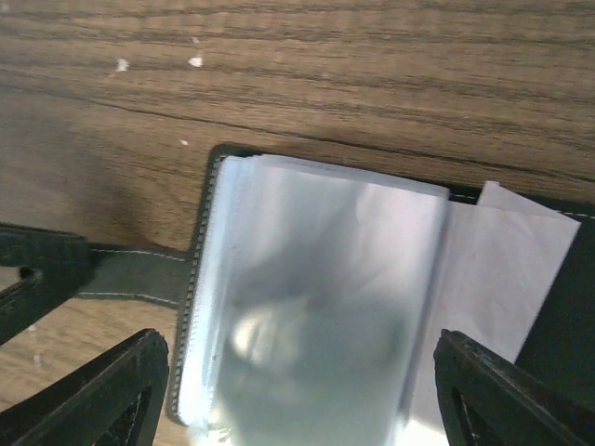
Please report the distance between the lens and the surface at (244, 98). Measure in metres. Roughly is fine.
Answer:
0.13 metres
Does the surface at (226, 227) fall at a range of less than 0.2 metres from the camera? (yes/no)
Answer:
yes
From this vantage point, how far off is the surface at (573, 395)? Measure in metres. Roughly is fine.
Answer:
0.10 metres
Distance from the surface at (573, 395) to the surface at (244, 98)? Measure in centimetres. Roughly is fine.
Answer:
14 centimetres
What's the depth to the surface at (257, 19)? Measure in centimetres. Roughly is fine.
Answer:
13 centimetres
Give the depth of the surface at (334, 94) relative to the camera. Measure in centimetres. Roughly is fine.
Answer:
12 centimetres
